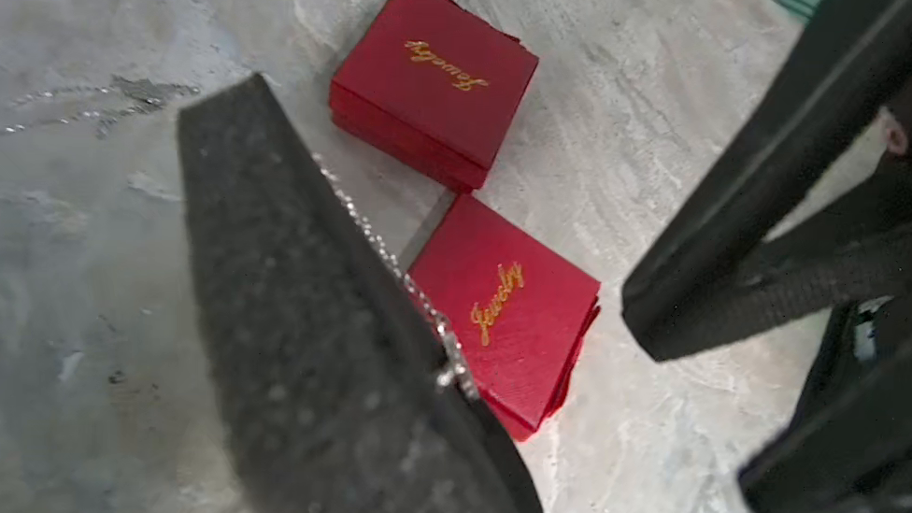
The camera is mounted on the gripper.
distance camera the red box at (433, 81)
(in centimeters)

Estimated at 31.8 centimeters.

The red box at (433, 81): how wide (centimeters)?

I'd estimate 8.2 centimeters.

